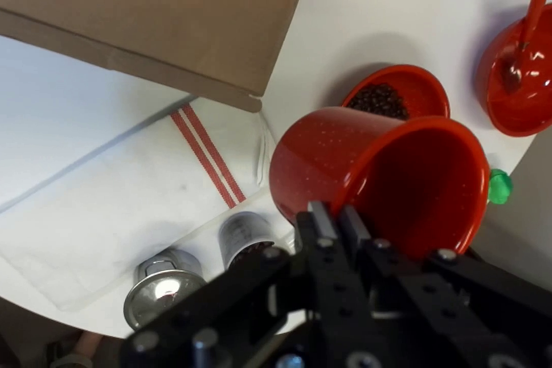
Input: Placing a thin print of this photo face down on a lightbox and looking down through the paper, which side would the red cup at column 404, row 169 appear on: right or left?
A: left
B: right
Output: A
Input: Looking from the camera, where would a wedge on the lid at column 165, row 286 stop it from drifting sideways into the red cup, left or right?
A: left
B: right
Output: B
Input: In normalised coordinates running from -1 at the right edge to +1 at the left edge, is the towel at column 93, row 221's horizontal coordinate positive or negative?
A: negative
B: positive
Output: B
Input: If detections are sorted by top-left-origin y in descending order, which comes first, the red cup or the lid?
A: the red cup
B: the lid
Output: B
